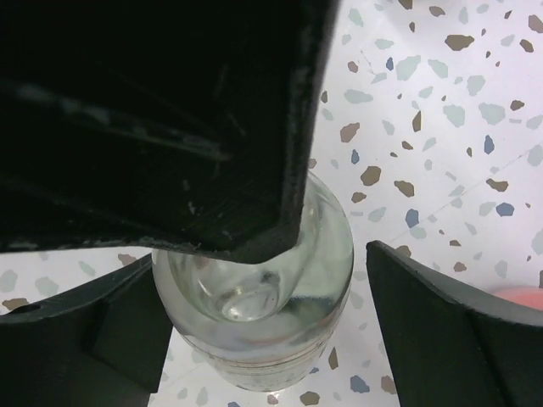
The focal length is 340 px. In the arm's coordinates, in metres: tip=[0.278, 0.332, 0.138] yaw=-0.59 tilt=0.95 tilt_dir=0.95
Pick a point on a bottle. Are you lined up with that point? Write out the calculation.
Bottle: at (260, 321)
Going straight down, the gripper lands at: (275, 248)
Gap right in the picture ~ -0.005 m
Gap up in the picture ~ -0.016 m
Picture right, in the arm's axes = (cos(yaw), sin(yaw)) = (cos(-0.59), sin(-0.59)) = (0.831, -0.556)
Picture up, in the arm's axes = (-sin(yaw), cos(yaw)) = (0.556, 0.831)
Move = gap right * picture right + gap up * picture up = -0.005 * (0.831, -0.556) + (-0.016) * (0.556, 0.831) = (-0.013, -0.011) m
Goal = tip + move = (0.278, 0.332) + (-0.013, -0.011) = (0.265, 0.321) m
Distance to move = sqrt((-0.013)**2 + (-0.011)**2) = 0.017 m
Lined up (within 0.02 m)? 0.017 < 0.02, so yes
